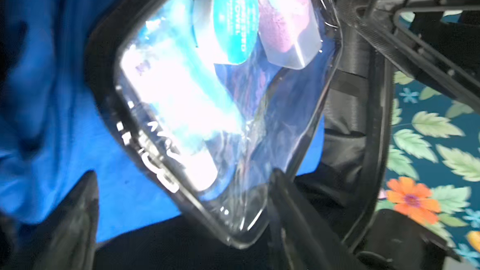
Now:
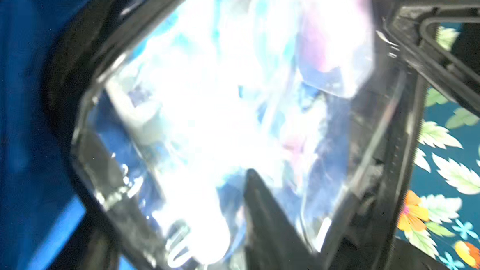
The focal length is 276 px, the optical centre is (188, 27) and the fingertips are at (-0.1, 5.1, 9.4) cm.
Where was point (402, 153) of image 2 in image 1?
[379, 124]
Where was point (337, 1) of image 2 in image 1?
out of view
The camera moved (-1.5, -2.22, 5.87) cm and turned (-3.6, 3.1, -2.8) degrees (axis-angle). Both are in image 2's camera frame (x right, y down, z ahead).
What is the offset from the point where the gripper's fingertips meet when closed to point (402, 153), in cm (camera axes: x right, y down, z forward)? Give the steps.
Match in image 1: (379, 124)
Lens distortion: small
Without the rotation = (379, 124) rotated by (3.6, -3.1, 2.8) degrees = (350, 110)
Disparity in x = 350 − 402 = -52 px
Pixels from centre = 350 − 188 = 162 px
Depth = (focal length × move right − pixels from centre × move ahead) / disparity = (276 × (-1.5) − 162 × 5.87) / (-52) = (-414 − 950.94) / (-52) = -1364.94 / (-52) = 26.2 cm
Right of the camera ≈ 20.4 cm
Down from the camera ≈ 11.2 cm
From the fingertips = (right, down, depth) − fingertips = (20.4, 11.2, 26.2) − (-0.1, 5.1, 9.4) = (20.5, 6.1, 16.8) cm
Is that point where the fingertips would close? no
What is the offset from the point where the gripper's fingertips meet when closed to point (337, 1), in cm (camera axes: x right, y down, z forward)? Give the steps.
Match in image 1: out of view, so can't triangulate
Depth ≈ 13.7 cm
Right of the camera = (x − centre x) × depth / focal length = (337 − 188) × 13.7 / 276 = 7.4 cm
Down from the camera = (y − centre y) × depth / focal length = (1 − 27) × 13.7 / 276 = -1.3 cm
From the fingertips = (right, down, depth) − fingertips = (7.4, -1.3, 13.7) − (-0.1, 5.1, 9.4) = (7.5, -6.4, 4.3) cm
Is that point where the fingertips would close? no
